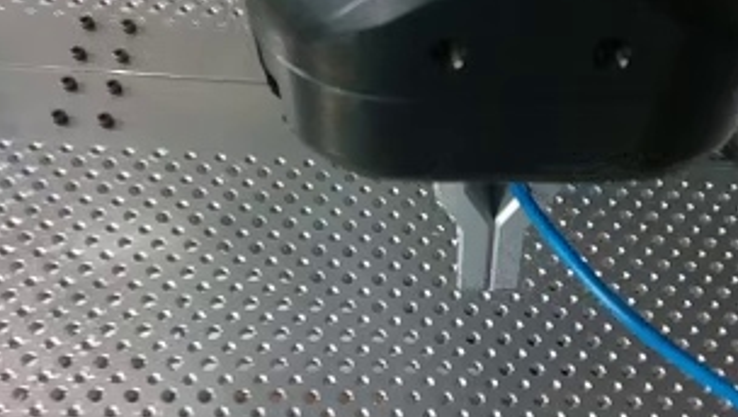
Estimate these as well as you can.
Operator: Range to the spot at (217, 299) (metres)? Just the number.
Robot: 0.469
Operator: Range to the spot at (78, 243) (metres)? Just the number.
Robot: 0.482
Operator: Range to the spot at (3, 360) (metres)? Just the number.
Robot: 0.440
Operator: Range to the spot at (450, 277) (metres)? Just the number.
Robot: 0.486
